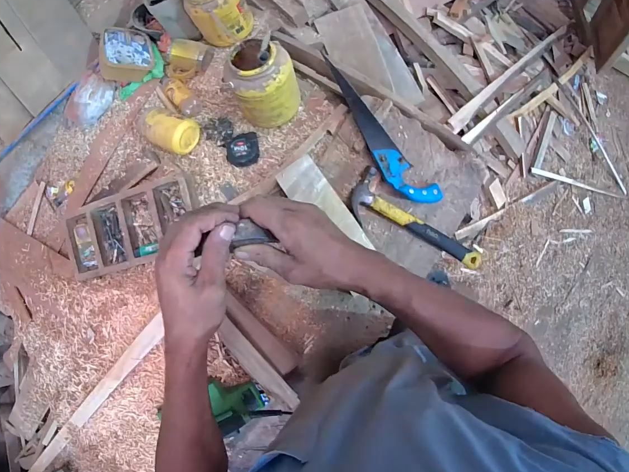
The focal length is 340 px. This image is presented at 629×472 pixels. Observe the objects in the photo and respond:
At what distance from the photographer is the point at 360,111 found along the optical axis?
29.75 inches

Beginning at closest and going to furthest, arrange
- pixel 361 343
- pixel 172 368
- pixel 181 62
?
1. pixel 172 368
2. pixel 361 343
3. pixel 181 62

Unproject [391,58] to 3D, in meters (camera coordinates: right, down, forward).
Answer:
(0.287, -0.601, 1.050)

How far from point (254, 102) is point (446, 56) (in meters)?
0.752

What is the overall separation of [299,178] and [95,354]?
688 mm

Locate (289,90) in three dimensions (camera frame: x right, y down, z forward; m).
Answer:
(-0.050, -0.325, 0.716)

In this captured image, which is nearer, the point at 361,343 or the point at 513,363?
the point at 513,363

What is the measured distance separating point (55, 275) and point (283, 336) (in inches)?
26.48

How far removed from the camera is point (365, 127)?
0.755 metres

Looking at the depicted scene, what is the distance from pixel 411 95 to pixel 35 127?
1259mm

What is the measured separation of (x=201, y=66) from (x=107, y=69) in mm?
283

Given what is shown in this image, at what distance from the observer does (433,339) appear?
1.207 feet

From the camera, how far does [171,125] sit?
0.722 meters

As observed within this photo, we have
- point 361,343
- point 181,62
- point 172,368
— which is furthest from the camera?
point 181,62

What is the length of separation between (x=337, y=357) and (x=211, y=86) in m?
0.776

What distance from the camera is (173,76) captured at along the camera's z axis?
2.727 ft

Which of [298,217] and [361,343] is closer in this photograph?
[298,217]

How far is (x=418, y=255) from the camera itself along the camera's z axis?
29.19 inches

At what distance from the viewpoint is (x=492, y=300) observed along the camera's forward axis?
133.0 cm

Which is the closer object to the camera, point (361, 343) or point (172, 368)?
point (172, 368)

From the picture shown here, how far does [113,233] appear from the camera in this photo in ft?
2.429

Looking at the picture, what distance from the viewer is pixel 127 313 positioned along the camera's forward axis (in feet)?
2.444

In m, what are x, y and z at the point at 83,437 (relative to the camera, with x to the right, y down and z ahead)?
(-0.646, 0.618, 0.708)
